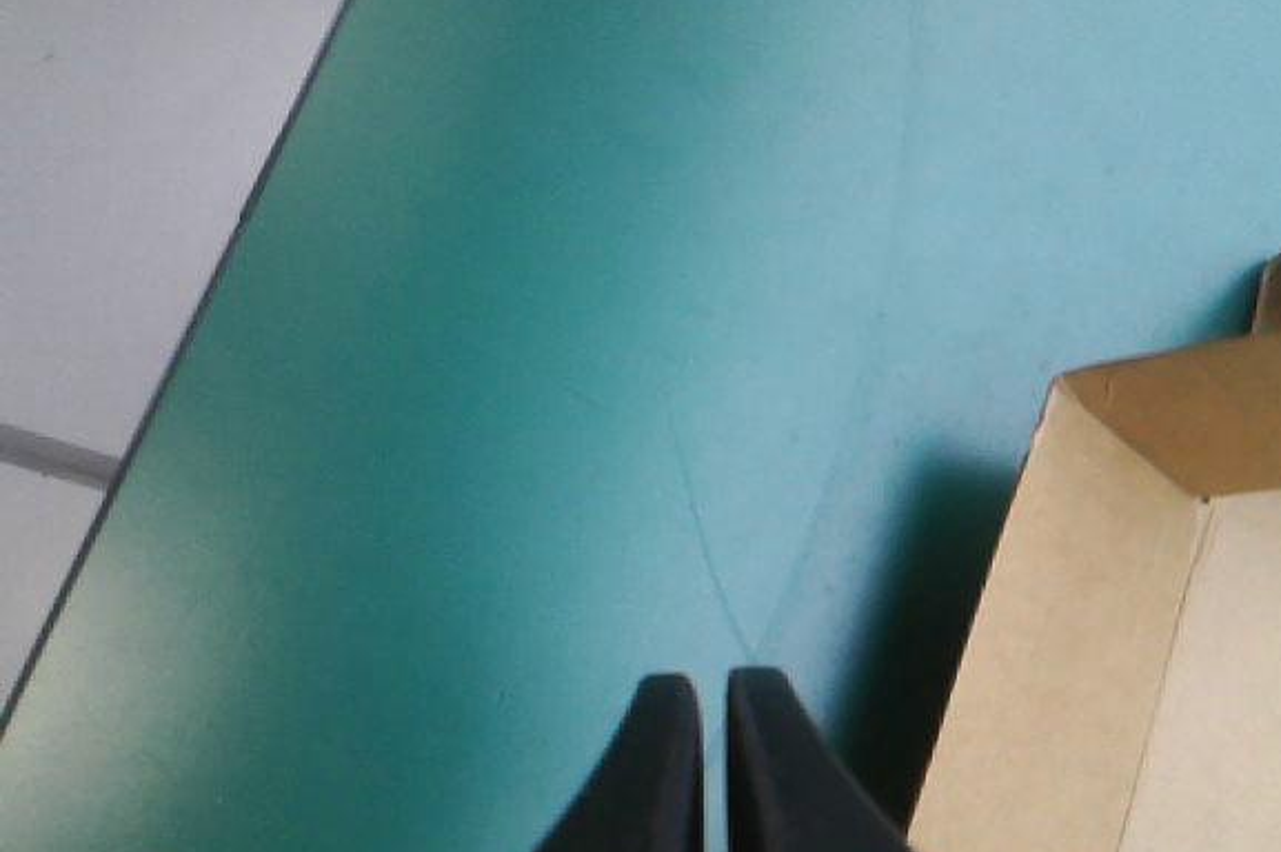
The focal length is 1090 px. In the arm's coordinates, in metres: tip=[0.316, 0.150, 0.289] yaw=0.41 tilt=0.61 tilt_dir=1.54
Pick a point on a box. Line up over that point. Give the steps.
Box: pixel (1199, 633)
Where the gripper would land: (506, 703)
Error right in the picture ≈ 0.230 m
Error up in the picture ≈ 0.015 m
Picture right, in the arm's axes = (cos(yaw), sin(yaw)) = (cos(0.41), sin(0.41)) = (0.917, 0.399)
Picture up, in the arm's axes = (-sin(yaw), cos(yaw)) = (-0.399, 0.917)
Move = error right × picture right + error up × picture up = 0.230 × (0.917, 0.399) + 0.015 × (-0.399, 0.917) = (0.205, 0.106) m
Target = tip + move = (0.316, 0.150) + (0.205, 0.106) = (0.521, 0.256) m
Distance to move = √(0.205² + 0.106²) = 0.231 m
Lined up before moving (within 0.02 m)? 0.231 ≥ 0.02, so no
